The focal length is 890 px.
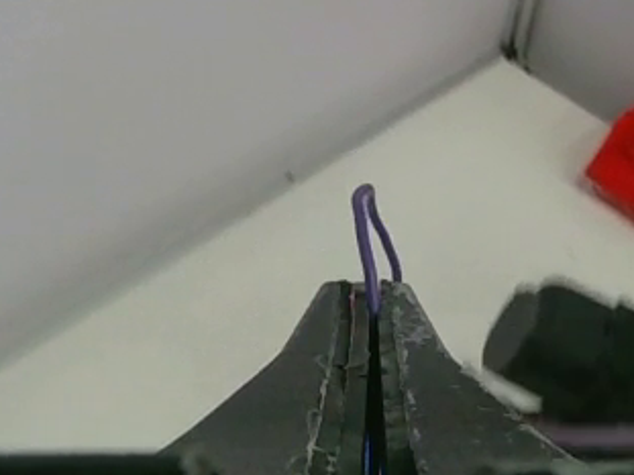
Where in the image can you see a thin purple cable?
[372, 237]

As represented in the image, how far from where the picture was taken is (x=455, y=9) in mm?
976

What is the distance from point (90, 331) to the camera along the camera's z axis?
0.81 m

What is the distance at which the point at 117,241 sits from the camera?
821 mm

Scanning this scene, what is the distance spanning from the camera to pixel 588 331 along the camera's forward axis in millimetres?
478

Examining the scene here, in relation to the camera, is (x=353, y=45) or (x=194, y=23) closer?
(x=194, y=23)

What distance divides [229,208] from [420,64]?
28.1 cm

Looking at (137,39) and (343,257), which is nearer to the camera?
(137,39)

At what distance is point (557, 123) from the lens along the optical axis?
99.2cm

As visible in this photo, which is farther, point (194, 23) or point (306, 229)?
point (306, 229)

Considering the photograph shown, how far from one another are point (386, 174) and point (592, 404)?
0.48m

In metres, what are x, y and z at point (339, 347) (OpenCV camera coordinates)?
(0.003, 0.013, 0.109)

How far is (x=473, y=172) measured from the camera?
3.087ft

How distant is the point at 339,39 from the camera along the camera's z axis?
2.826ft

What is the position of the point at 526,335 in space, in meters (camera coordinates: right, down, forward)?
(0.116, 0.053, 0.482)

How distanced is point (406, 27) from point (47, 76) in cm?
41.4

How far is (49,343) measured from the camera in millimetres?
797

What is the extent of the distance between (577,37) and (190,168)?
0.52 m
